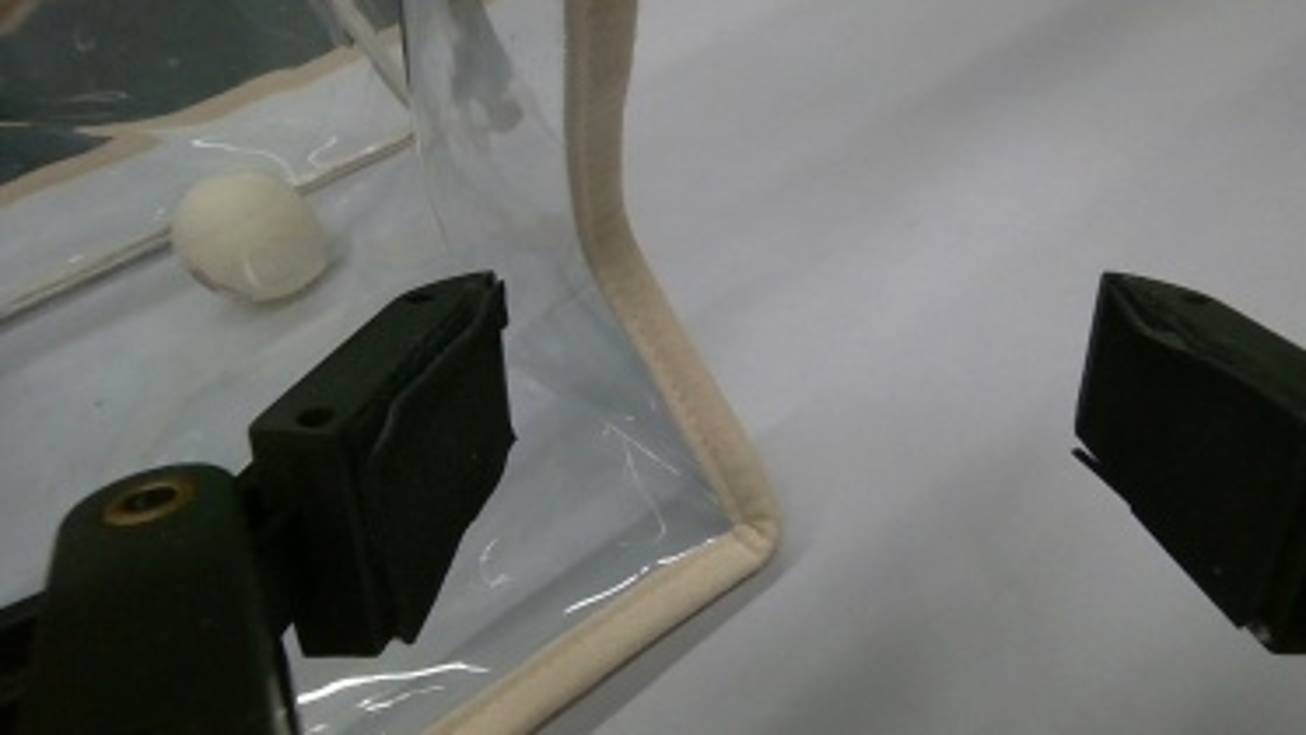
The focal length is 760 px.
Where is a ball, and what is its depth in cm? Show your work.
Location: (253, 239)
Edge pixels: (197, 185), (301, 289)
Apparent size = sqrt((301 - 197)^2 + (289 - 185)^2) = 147 px
Physical size: about 4.4 cm
Depth = focal length * physical size / apparent size = 760 * 4.4 / 147 = 22.7 cm
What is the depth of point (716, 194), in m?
0.25
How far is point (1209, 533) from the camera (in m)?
0.07
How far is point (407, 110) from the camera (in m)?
0.32
